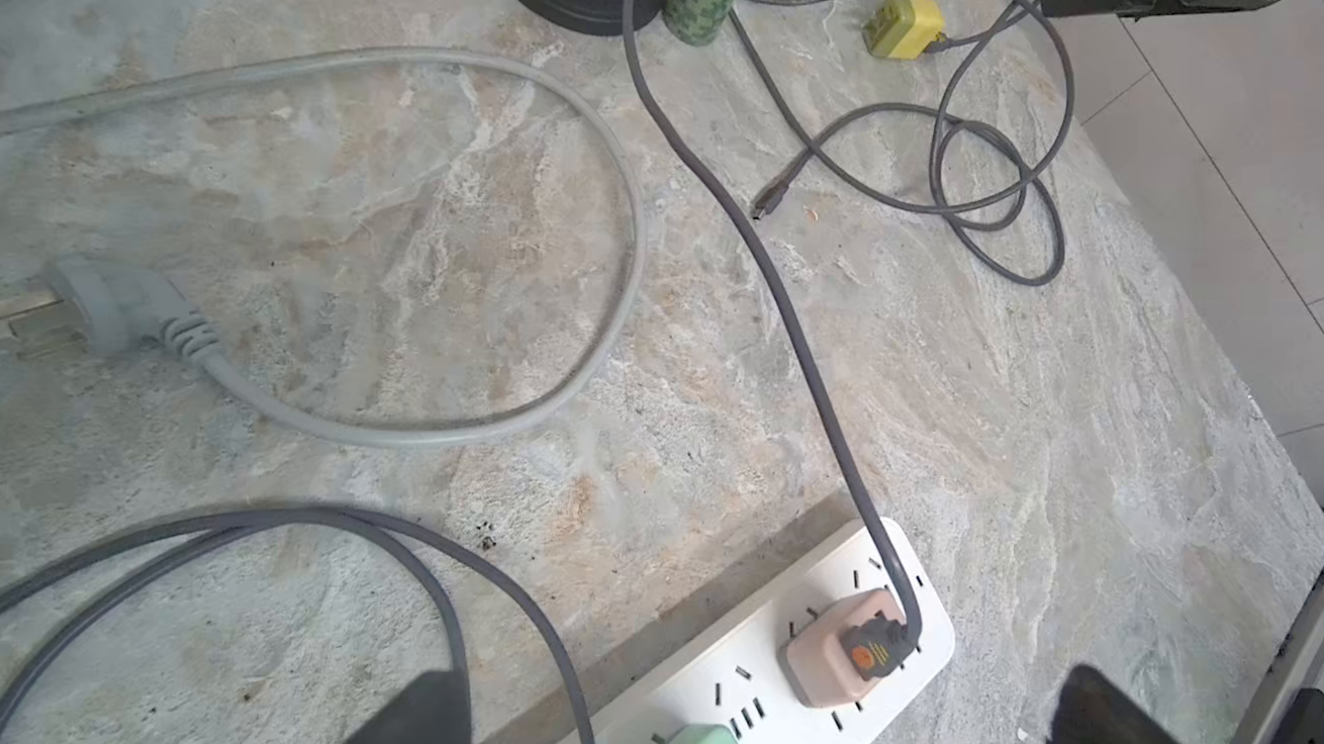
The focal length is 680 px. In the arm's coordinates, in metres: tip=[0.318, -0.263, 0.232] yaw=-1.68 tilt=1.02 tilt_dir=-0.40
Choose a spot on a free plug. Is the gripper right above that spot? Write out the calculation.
Free plug: pixel (767, 208)
Spot straight below the gripper: (522, 691)
Error right in the image: about 0.101 m
Error up in the image: about 0.237 m
Image right, in the arm's axes = (cos(yaw), sin(yaw)) = (cos(-1.68), sin(-1.68)) = (-0.109, -0.994)
Image up, in the arm's axes = (-sin(yaw), cos(yaw)) = (0.994, -0.109)
Move = error right * image right + error up * image up = 0.101 * (-0.109, -0.994) + 0.237 * (0.994, -0.109) = (0.225, -0.126) m
New position = tip + move = (0.318, -0.263) + (0.225, -0.126) = (0.543, -0.389) m
Distance to move = sqrt(0.225^2 + (-0.126)^2) = 0.258 m
Lined up (within 0.02 m)? 0.258 >= 0.02, so no
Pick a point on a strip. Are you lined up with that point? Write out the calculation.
Strip: pixel (767, 656)
Spot straight below the gripper: (522, 691)
Error right in the image: about 0.094 m
Error up in the image: about 0.011 m
Image right, in the arm's axes = (cos(yaw), sin(yaw)) = (cos(-1.68), sin(-1.68)) = (-0.109, -0.994)
Image up, in the arm's axes = (-sin(yaw), cos(yaw)) = (0.994, -0.109)
Move = error right * image right + error up * image up = 0.094 * (-0.109, -0.994) + 0.011 * (0.994, -0.109) = (0.001, -0.095) m
New position = tip + move = (0.318, -0.263) + (0.001, -0.095) = (0.319, -0.358) m
Distance to move = sqrt(0.001^2 + (-0.095)^2) = 0.095 m
Lined up (within 0.02 m)? 0.095 >= 0.02, so no
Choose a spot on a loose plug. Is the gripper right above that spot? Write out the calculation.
Loose plug: pixel (100, 309)
Spot straight below the gripper: (522, 691)
Error right in the image: about -0.164 m
Error up in the image: about 0.110 m
Image right, in the arm's axes = (cos(yaw), sin(yaw)) = (cos(-1.68), sin(-1.68)) = (-0.109, -0.994)
Image up, in the arm's axes = (-sin(yaw), cos(yaw)) = (0.994, -0.109)
Move = error right * image right + error up * image up = -0.164 * (-0.109, -0.994) + 0.110 * (0.994, -0.109) = (0.127, 0.151) m
New position = tip + move = (0.318, -0.263) + (0.127, 0.151) = (0.445, -0.112) m
Distance to move = sqrt(0.127^2 + 0.151^2) = 0.197 m
Lined up (within 0.02 m)? 0.197 >= 0.02, so no
